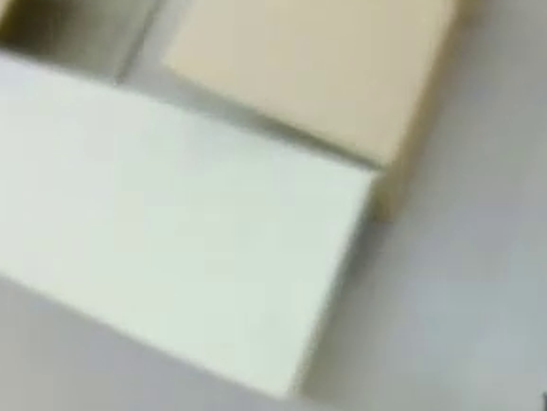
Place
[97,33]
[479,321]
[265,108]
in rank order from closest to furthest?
[265,108], [479,321], [97,33]

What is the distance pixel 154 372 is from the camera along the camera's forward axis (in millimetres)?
454

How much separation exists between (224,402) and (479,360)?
166mm

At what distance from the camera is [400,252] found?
431mm

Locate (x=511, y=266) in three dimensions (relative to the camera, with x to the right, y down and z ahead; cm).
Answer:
(14.8, 3.6, 41.2)

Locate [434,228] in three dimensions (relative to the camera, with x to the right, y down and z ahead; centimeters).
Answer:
(10.2, 1.4, 43.0)

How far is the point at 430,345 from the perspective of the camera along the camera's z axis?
16.24 inches

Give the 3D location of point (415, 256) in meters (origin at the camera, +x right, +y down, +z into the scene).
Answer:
(0.089, 0.032, 0.428)

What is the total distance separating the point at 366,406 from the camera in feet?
1.36

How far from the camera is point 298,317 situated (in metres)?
0.33

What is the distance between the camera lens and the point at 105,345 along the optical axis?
468mm

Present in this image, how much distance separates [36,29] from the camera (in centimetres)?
53.3

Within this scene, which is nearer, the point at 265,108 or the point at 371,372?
the point at 265,108

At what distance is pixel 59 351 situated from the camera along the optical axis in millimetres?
476

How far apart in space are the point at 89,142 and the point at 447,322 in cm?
24.0

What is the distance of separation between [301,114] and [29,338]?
28.1 cm

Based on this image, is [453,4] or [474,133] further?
[474,133]

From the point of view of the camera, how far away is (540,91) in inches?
17.09

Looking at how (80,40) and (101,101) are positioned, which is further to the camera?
(80,40)

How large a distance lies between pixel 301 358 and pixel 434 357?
0.400 feet

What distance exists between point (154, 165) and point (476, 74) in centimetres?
22.4

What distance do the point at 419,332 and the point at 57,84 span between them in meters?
0.27

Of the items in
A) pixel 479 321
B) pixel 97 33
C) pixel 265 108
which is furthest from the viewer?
pixel 97 33
